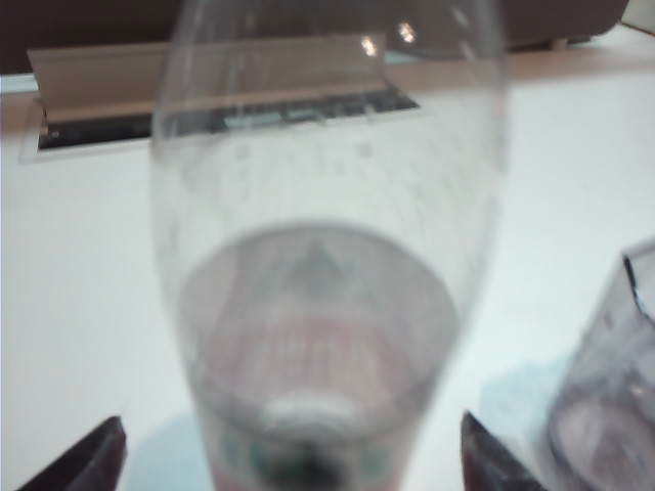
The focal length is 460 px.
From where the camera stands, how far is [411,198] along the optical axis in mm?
373

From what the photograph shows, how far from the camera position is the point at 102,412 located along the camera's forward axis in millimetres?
217

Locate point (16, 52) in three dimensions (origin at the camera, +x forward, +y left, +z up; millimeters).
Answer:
(451, 311, 189)

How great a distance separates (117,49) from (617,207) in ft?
1.548

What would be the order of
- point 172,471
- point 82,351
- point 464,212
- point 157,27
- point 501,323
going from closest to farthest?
point 172,471 < point 82,351 < point 501,323 < point 464,212 < point 157,27

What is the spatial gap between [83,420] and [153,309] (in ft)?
0.231

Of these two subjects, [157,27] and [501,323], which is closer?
[501,323]

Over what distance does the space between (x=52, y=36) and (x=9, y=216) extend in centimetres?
22.8

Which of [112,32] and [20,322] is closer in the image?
[20,322]

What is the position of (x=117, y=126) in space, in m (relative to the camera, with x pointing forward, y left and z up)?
(0.440, 0.206, 0.114)

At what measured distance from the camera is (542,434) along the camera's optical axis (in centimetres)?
22.0

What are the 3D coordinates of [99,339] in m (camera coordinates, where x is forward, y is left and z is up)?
(0.249, 0.126, -0.049)

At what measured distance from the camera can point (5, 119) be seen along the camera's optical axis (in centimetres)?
43.6

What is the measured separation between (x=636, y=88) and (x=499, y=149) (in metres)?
0.305

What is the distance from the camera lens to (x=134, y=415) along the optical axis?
216 mm

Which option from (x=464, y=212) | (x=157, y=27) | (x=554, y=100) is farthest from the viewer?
(x=554, y=100)

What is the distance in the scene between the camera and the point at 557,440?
0.203 m

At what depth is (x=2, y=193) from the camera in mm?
345

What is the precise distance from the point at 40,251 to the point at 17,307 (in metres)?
0.050

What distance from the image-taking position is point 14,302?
265 mm

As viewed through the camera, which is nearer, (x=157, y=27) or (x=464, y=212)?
(x=464, y=212)

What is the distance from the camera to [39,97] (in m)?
0.477
